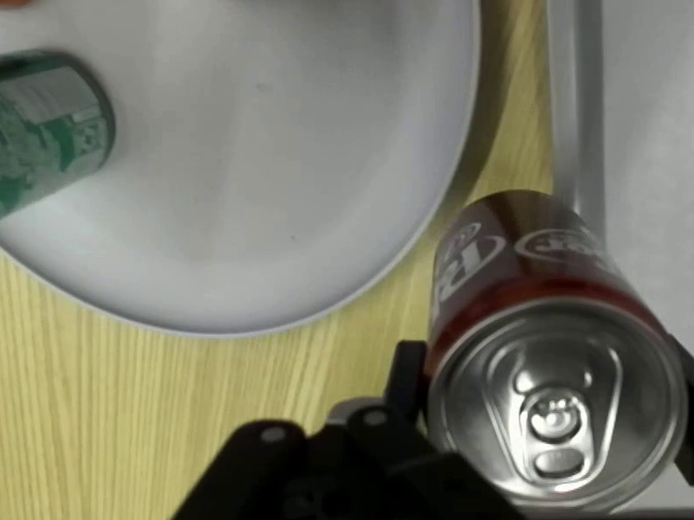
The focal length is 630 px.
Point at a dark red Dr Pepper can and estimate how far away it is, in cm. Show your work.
Position in the image: (555, 403)
Opposite edges: (429, 352), (677, 352)
Apparent span = 677 - 429 = 248 px
Actual span: about 5.2 cm
Depth = focal length * actual span / apparent span = 630 * 5.2 / 248 = 13.2 cm
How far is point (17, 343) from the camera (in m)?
0.354
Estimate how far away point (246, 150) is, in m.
0.278
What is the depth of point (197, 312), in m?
0.312
